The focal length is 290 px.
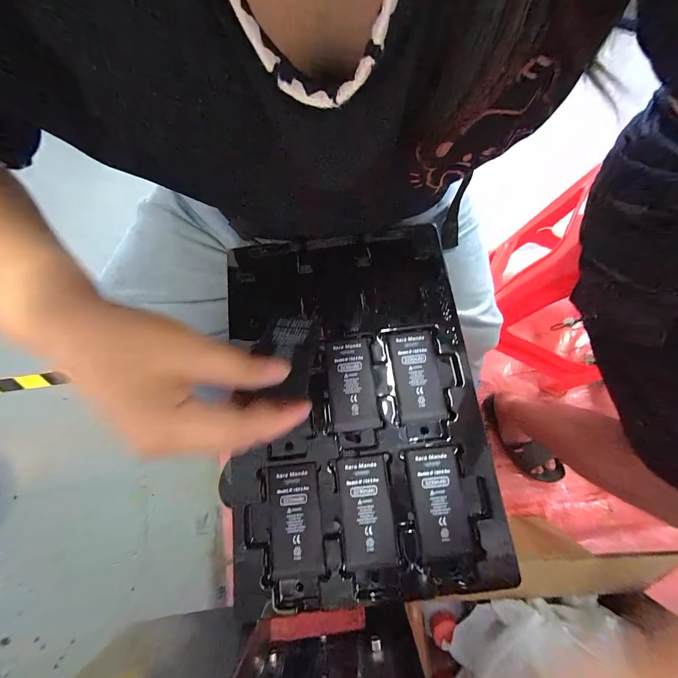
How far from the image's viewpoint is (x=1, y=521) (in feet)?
2.71

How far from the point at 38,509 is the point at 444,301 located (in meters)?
1.27

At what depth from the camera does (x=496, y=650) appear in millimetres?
450

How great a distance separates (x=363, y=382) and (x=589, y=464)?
1.675 ft

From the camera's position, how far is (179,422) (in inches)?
5.38

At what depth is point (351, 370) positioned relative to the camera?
280 millimetres

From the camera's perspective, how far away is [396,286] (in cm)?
30.4

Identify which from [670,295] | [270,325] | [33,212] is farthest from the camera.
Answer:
[670,295]

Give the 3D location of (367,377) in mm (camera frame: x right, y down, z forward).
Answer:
(27, 36, 279)

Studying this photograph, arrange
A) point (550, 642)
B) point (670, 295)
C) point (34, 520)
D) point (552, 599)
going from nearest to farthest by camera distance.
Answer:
1. point (670, 295)
2. point (550, 642)
3. point (552, 599)
4. point (34, 520)

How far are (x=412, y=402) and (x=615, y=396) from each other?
1.218ft

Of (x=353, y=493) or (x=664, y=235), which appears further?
(x=664, y=235)

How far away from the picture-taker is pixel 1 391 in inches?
36.44

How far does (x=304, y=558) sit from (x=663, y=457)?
1.505ft

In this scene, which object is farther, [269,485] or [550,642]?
[550,642]

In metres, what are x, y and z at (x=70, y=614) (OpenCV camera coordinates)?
(-0.713, 0.729, 0.778)

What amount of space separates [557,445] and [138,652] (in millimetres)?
1080

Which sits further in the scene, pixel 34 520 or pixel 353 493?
pixel 34 520

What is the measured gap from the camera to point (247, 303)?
304mm

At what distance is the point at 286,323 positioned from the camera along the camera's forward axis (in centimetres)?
23.7

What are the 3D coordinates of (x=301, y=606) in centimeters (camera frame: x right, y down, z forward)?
(-3.0, 21.2, 23.2)

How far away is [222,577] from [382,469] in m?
0.80

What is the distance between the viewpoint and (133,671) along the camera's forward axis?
684mm
